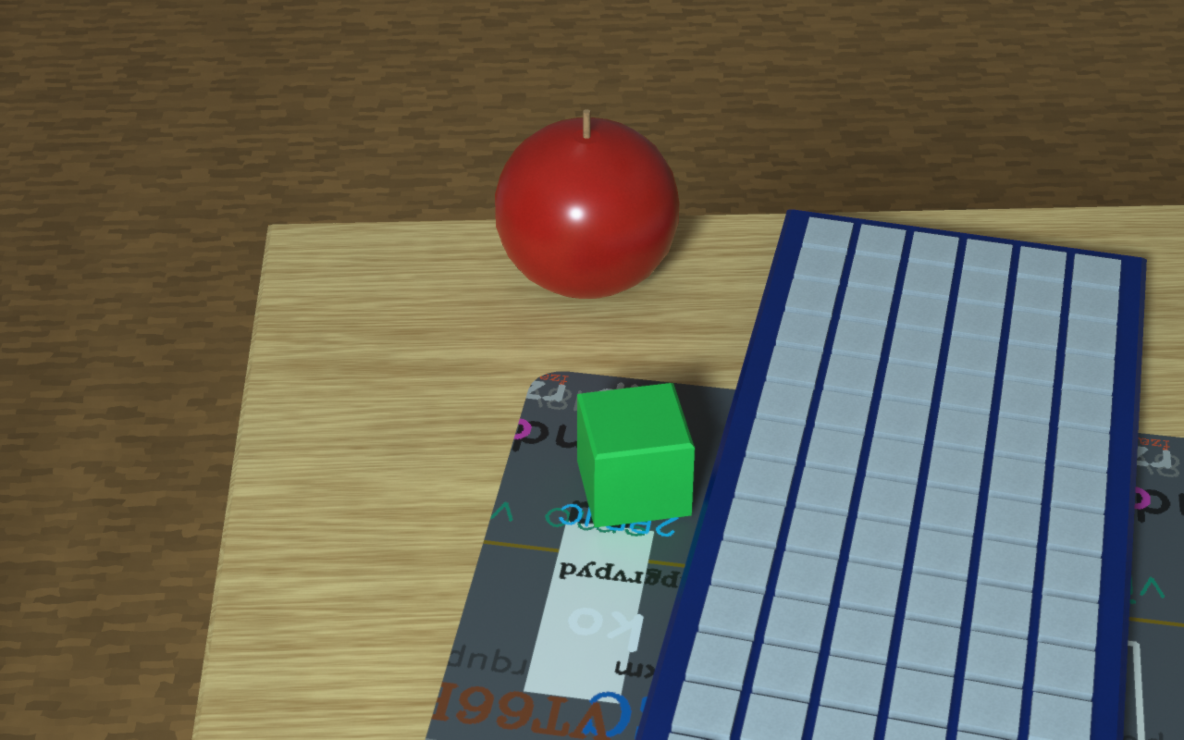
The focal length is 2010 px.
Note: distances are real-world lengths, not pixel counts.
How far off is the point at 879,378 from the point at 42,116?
1.854 meters

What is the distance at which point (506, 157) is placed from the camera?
2.275 metres

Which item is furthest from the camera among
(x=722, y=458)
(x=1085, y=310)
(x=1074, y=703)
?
(x=1085, y=310)

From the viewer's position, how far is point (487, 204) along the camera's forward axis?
7.230 ft

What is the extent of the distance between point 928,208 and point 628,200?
1.561 meters

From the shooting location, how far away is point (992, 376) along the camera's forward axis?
66.4cm

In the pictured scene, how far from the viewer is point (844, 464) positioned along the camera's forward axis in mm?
628

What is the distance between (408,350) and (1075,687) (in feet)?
0.857

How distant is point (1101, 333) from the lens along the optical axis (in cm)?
67.8

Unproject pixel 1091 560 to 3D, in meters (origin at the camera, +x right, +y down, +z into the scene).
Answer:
(0.148, 0.056, 0.596)

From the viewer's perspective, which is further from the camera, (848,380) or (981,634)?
(848,380)

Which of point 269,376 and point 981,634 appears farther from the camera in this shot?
point 269,376

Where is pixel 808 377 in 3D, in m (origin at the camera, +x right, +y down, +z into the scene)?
(0.071, 0.003, 0.660)

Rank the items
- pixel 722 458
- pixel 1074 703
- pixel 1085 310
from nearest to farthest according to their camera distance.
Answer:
1. pixel 1074 703
2. pixel 722 458
3. pixel 1085 310

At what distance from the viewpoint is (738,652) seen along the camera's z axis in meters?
0.568

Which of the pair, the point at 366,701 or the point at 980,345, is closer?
the point at 366,701

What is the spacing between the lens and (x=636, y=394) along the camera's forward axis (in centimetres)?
63.2

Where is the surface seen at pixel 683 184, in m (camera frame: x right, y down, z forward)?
(0.101, -0.206, 2.234)

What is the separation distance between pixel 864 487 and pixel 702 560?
59 millimetres

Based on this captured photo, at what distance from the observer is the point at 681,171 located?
225.3 cm

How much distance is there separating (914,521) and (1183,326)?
0.522 feet

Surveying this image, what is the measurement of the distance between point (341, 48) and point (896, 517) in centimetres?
193.9

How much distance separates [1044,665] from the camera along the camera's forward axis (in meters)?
0.564
